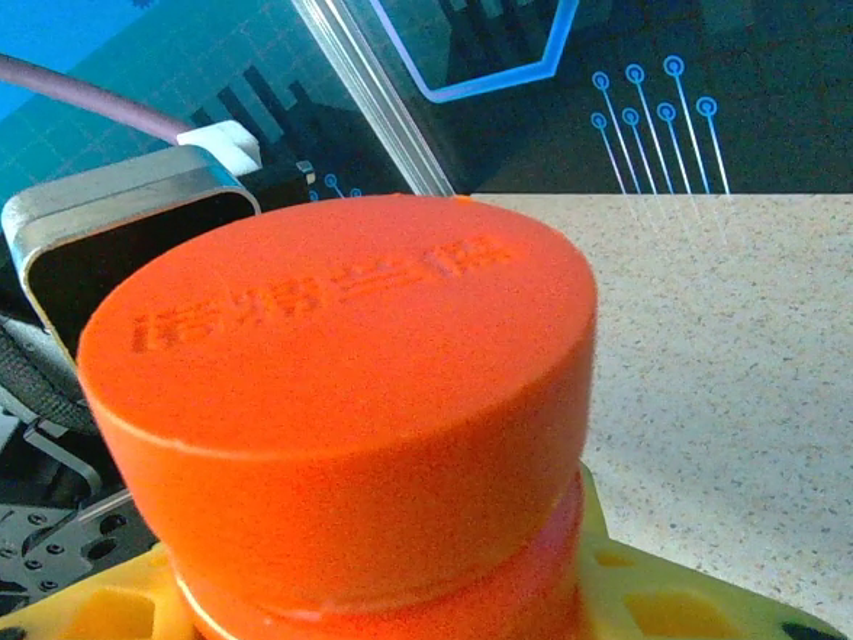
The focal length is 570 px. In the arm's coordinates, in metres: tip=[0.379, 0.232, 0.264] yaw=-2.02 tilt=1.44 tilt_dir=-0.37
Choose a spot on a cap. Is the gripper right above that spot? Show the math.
Cap: at (345, 378)
Spot straight below the gripper: (399, 565)
Error right in the picture ≈ 0.023 m (as if seen from straight overhead; perspective puts the point's pixel left of the landing spot)
Error up in the picture ≈ -0.017 m (as if seen from straight overhead; perspective puts the point's pixel above the landing spot)
Picture right, in the arm's axes = (cos(yaw), sin(yaw)) = (cos(-2.02), sin(-2.02)) = (-0.434, -0.901)
Picture up, in the arm's axes = (-sin(yaw), cos(yaw)) = (0.901, -0.434)
Move = error right × picture right + error up × picture up = 0.023 × (-0.434, -0.901) + (-0.017) × (0.901, -0.434) = (-0.025, -0.013) m
New position = tip + move = (0.379, 0.232) + (-0.025, -0.013) = (0.354, 0.219) m
Length of the move = √((-0.025)² + (-0.013)²) = 0.028 m
Lined up (within 0.02 m)? 0.028 ≥ 0.02, so no
